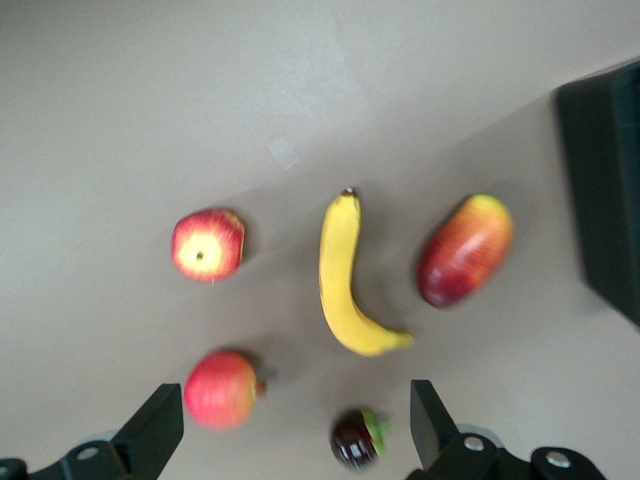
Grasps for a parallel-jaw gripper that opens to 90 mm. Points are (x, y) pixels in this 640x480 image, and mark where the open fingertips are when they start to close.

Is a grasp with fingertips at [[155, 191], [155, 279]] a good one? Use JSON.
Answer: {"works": false, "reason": "misses"}

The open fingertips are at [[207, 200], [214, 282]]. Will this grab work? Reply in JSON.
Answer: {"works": true}

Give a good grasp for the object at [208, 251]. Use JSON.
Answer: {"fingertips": [[173, 211], [246, 271]]}

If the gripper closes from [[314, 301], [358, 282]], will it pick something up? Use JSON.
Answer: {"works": true}

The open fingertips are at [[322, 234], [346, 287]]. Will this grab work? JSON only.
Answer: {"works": false, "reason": "too_narrow"}

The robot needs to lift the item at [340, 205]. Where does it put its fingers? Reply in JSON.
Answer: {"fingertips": [[311, 296], [360, 277]]}

